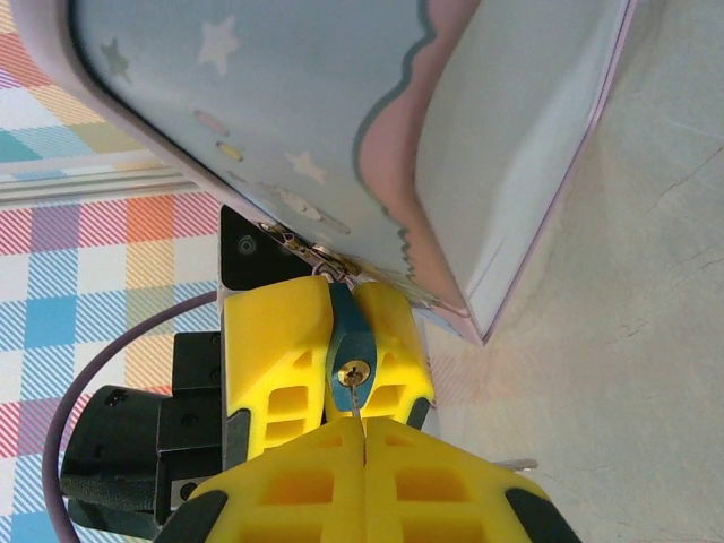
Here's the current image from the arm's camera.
- How far back from the lens is the surface at (106,455)? Roughly is fine. Write numbers in words.
- two hundred nine millimetres
- Let me know the depth of the surface at (226,501). Roughly is fine. Write numbers in words.
- sixty-one millimetres
- quick q: the surface at (664,328) under 400 millimetres from the cam? Return a boolean.
- true
- Please report the distance between the lens and the surface at (113,334). Roughly is fine. Write numbers in words.
- seven hundred eighty-one millimetres
- What's the z-distance of the surface at (149,516) from the camera? Roughly is fine. Write numbers in words.
- two hundred twenty-eight millimetres
